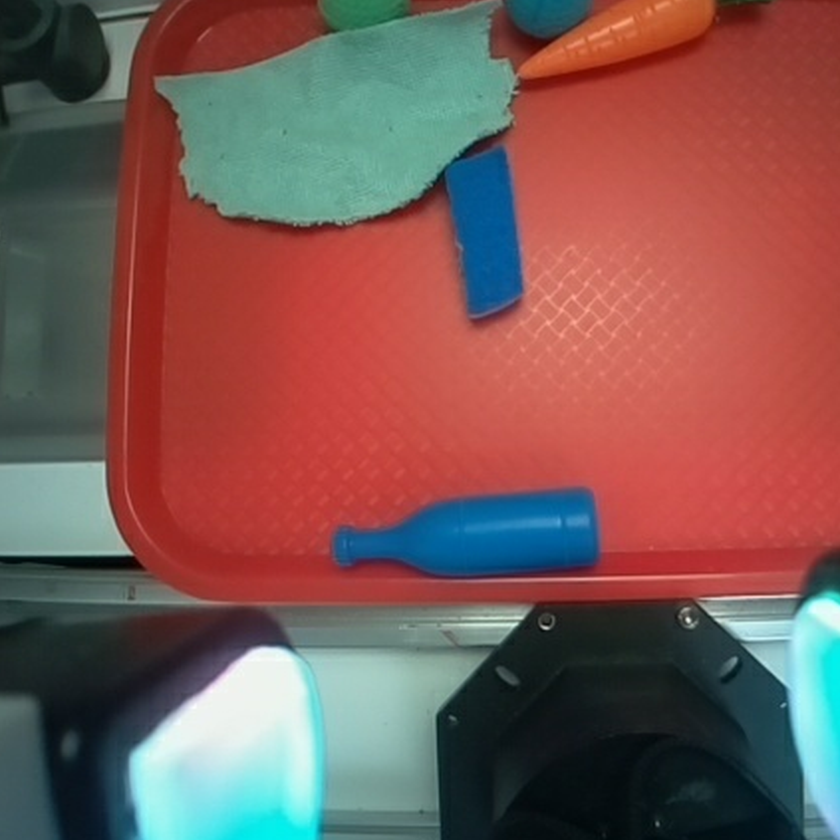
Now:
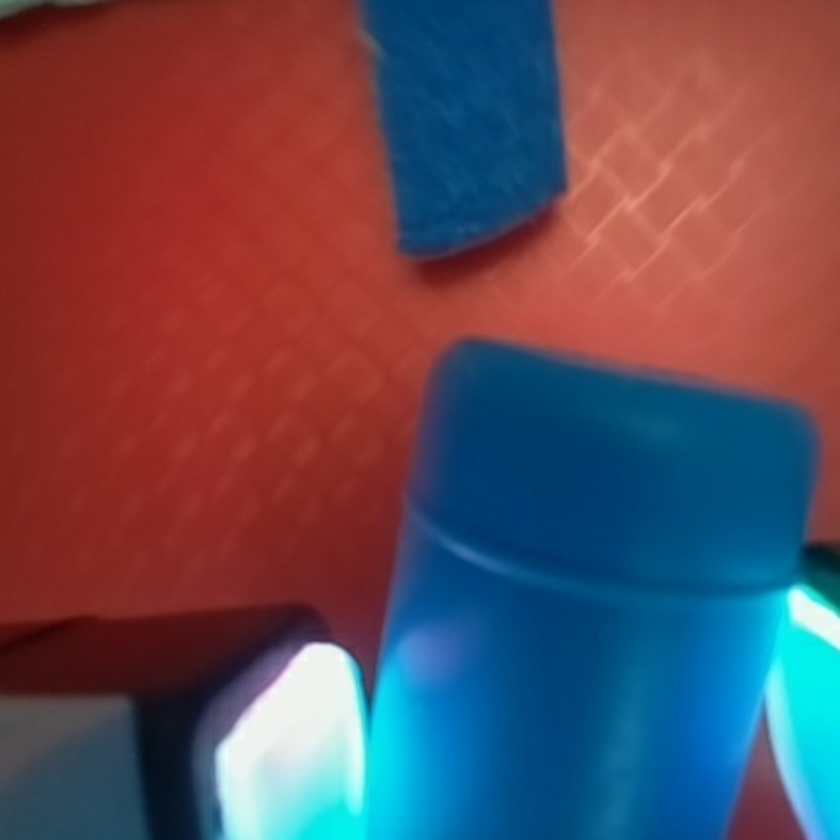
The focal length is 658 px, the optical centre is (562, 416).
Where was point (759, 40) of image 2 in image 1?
[608, 234]
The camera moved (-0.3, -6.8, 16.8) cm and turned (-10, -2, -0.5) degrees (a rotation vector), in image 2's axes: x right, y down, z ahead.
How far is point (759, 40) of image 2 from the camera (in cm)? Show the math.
Match in image 1: (608, 234)
Lens distortion: too large to triangulate
Depth by eye: about 11.4 cm
